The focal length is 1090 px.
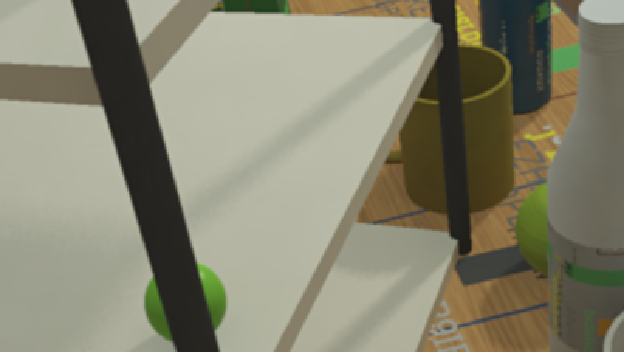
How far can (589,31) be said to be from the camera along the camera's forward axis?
0.499 metres

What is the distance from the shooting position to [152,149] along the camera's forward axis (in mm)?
313

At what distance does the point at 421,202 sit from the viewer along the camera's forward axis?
777 millimetres

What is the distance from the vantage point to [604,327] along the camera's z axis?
0.575 m

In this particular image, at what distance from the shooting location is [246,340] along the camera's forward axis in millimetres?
440

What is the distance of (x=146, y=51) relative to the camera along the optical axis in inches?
12.52

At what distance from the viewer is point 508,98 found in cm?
74.0

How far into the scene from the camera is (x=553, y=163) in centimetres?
55.4
